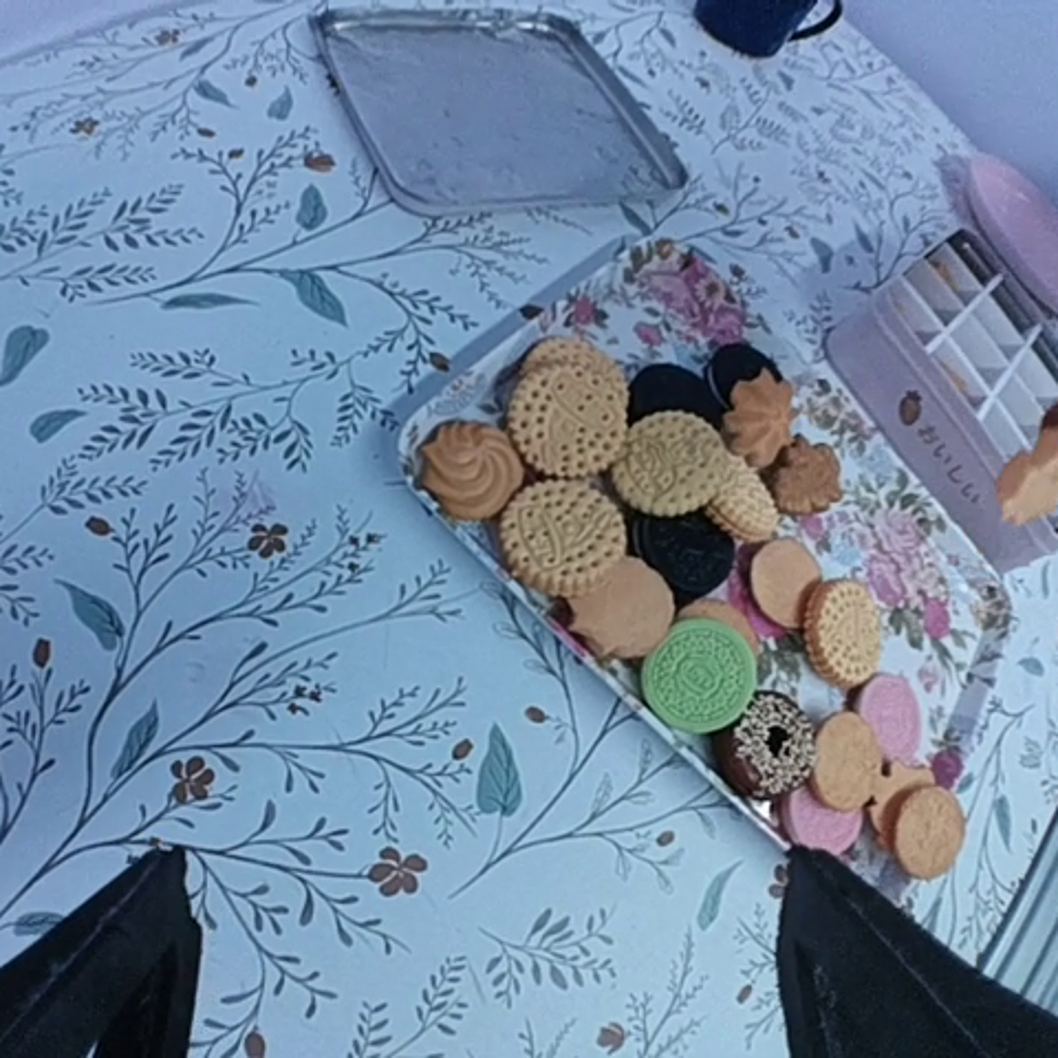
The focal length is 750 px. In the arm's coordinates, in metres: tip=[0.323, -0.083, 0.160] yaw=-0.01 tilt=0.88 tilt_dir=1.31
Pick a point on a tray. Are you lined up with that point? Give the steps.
Tray: at (494, 109)
Where the gripper would land if lowered straight down: (353, 848)
Gap right in the image ≈ 0.053 m
Gap up in the image ≈ 0.384 m
Image right, in the arm's axes = (cos(yaw), sin(yaw)) = (cos(-0.01), sin(-0.01)) = (1.000, -0.010)
Image up, in the arm's axes = (-sin(yaw), cos(yaw)) = (0.010, 1.000)
Move = gap right * image right + gap up * image up = 0.053 * (1.000, -0.010) + 0.384 * (0.010, 1.000) = (0.057, 0.383) m
New position = tip + move = (0.323, -0.083) + (0.057, 0.383) = (0.380, 0.300) m
Distance to move = sqrt(0.057^2 + 0.383^2) = 0.387 m
Lined up (within 0.02 m)? 0.387 >= 0.02, so no
